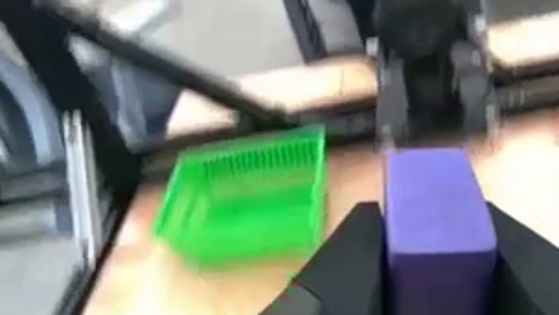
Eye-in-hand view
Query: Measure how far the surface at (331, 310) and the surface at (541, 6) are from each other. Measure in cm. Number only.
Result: 248.8
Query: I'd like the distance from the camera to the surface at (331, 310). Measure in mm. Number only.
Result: 67
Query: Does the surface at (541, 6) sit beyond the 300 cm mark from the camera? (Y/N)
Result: N
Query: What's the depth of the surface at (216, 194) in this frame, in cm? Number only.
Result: 61.8
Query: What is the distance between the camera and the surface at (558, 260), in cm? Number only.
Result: 7.6
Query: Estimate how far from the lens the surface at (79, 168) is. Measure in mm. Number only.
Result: 654
